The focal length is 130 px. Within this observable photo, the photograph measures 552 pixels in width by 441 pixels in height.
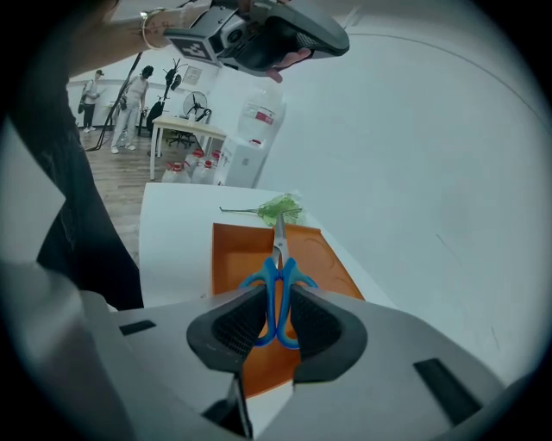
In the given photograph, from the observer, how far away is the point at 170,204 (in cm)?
25.8

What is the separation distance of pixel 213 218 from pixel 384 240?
0.706 metres

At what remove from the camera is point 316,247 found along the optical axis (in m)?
0.288

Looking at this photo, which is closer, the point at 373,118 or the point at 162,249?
the point at 162,249

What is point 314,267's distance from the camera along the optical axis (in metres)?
0.241

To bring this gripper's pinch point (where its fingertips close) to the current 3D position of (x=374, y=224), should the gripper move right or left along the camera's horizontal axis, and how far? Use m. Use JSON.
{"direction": "right", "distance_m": 0.477}

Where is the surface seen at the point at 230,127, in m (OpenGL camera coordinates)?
(-0.561, 1.113, -1.305)

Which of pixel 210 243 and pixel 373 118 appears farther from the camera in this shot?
pixel 373 118

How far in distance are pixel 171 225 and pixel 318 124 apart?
90.4cm

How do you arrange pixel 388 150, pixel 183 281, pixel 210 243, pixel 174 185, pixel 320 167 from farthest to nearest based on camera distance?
pixel 320 167 → pixel 388 150 → pixel 174 185 → pixel 210 243 → pixel 183 281

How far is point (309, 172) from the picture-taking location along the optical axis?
30.35 inches

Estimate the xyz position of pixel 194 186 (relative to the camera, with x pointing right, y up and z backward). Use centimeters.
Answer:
(-24.8, 10.1, -34.3)

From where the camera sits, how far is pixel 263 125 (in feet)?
2.772

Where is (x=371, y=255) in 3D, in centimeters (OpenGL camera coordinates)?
(46.8, -17.6, -55.9)

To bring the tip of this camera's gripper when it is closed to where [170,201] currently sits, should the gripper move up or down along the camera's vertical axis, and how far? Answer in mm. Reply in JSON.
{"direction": "up", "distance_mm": 100}

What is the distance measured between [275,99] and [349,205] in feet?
2.986

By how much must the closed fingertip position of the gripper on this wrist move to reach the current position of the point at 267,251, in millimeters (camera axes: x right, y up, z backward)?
(-15, -16, -172)

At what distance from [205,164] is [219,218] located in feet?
3.379

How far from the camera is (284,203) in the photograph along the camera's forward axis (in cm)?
39.6

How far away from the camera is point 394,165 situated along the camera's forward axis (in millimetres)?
457

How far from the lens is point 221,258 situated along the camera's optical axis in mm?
220

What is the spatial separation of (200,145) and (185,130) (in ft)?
4.005

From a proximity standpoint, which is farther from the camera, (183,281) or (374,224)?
(374,224)

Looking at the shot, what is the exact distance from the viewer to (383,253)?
1.697ft

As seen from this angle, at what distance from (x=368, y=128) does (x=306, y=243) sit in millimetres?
695

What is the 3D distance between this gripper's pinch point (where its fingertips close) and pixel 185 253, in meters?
0.185

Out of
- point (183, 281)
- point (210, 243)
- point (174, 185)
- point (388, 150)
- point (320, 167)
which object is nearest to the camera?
point (183, 281)
